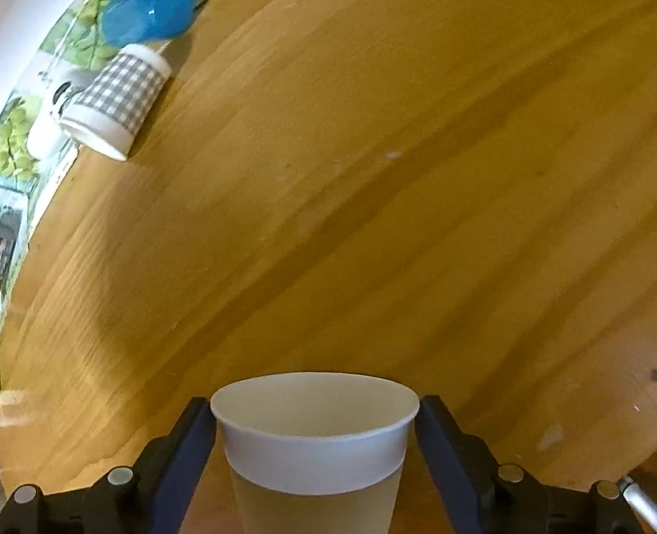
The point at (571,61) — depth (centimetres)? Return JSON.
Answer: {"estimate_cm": 13.3}
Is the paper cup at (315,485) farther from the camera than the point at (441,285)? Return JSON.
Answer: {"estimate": false}
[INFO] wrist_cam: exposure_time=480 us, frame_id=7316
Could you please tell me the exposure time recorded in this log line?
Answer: The recorded exposure time is 480 us.
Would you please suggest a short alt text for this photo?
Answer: Gripper holding a paper cup over wood
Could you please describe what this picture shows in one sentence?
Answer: A dark two-jawed gripper holds a white and tan paper cup above a varnished wooden surface, with a checked cup lying on its side near a leafy-patterned area at the upper left.
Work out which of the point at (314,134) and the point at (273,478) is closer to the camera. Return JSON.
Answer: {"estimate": "point at (273,478)"}
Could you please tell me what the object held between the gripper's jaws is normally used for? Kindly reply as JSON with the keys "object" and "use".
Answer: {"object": "paper cup", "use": "holding drinks"}
